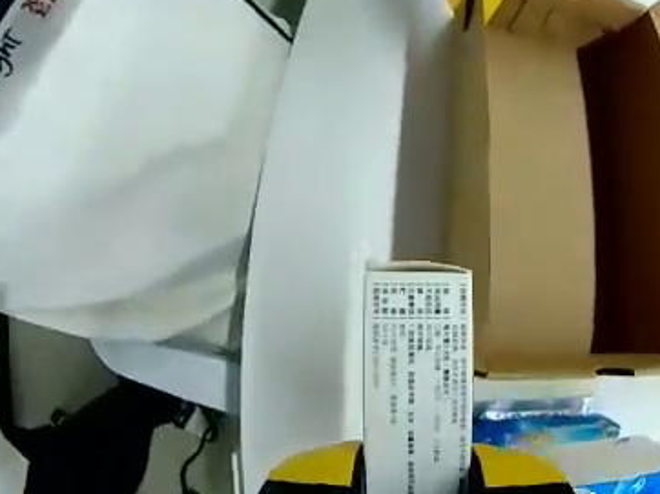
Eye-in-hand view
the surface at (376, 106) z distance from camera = 27 cm
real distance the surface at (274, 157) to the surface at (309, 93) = 6 cm
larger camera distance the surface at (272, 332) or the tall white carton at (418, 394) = the surface at (272, 332)
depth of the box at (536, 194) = 26 cm
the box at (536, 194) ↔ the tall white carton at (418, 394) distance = 23 cm
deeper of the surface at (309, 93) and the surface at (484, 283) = the surface at (309, 93)
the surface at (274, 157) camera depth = 27 cm
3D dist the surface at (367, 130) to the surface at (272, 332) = 16 cm
